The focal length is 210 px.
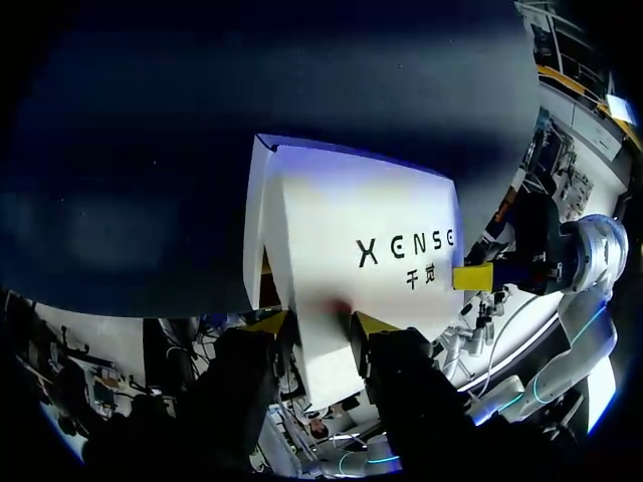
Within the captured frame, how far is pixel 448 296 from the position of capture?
0.173 meters

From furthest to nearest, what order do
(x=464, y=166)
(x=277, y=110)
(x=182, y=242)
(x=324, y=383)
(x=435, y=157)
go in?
(x=464, y=166), (x=435, y=157), (x=182, y=242), (x=277, y=110), (x=324, y=383)

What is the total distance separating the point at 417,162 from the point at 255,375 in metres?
0.236

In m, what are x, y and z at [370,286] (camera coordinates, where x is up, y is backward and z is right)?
(-0.029, -0.116, 0.027)

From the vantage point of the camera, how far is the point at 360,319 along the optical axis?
94mm

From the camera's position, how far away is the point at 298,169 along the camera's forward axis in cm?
10.0

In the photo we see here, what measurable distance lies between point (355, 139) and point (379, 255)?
0.099m

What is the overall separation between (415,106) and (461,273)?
6.29 inches

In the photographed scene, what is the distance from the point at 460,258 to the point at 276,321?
18.7 cm

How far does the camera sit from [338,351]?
10.4cm

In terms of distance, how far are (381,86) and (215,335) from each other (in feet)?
4.052

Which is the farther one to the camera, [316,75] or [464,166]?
[464,166]

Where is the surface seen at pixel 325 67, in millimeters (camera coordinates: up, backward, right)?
(114, -111, 1)

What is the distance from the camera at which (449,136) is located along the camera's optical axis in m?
0.204

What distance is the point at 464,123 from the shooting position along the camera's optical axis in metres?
0.200

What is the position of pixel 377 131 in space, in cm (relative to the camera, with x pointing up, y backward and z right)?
(9.0, -16.3, 4.6)

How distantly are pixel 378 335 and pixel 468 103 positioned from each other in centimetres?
28.2

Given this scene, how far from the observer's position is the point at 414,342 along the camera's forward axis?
7.1 cm

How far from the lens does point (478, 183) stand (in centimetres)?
31.4

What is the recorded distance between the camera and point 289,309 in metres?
0.102

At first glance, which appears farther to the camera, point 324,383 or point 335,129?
point 335,129

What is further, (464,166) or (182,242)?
(464,166)

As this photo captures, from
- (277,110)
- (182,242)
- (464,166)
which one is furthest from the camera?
(464,166)
